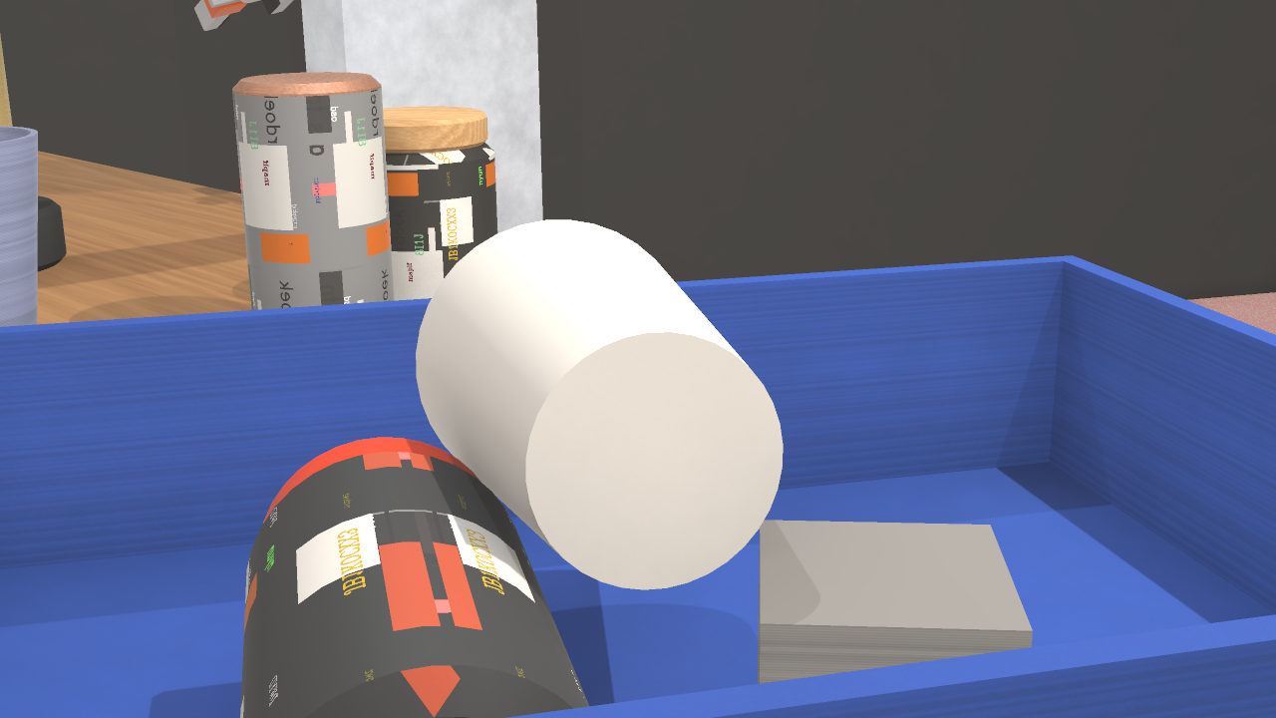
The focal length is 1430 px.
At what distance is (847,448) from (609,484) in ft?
0.674

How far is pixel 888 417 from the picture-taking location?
19.00 inches

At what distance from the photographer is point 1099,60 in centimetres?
328.1

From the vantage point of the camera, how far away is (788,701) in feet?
0.676

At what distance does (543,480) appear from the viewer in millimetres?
288

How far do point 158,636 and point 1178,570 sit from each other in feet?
0.943

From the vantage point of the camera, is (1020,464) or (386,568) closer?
(386,568)

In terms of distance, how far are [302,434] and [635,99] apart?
2.643 meters

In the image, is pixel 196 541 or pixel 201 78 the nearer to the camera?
pixel 196 541

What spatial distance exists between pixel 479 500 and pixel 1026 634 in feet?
0.398

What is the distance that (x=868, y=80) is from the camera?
314.4 cm

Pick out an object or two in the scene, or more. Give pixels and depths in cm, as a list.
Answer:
- jar [396,596]: 25.7 cm

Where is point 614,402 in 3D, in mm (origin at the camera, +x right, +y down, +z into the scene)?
(-5, 9, 288)

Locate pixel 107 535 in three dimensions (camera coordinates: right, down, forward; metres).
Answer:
(-0.159, 0.053, 0.430)

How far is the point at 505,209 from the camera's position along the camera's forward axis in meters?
2.089

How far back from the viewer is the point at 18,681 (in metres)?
0.360

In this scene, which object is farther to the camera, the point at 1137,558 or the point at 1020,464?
the point at 1020,464

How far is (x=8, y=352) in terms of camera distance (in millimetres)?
409
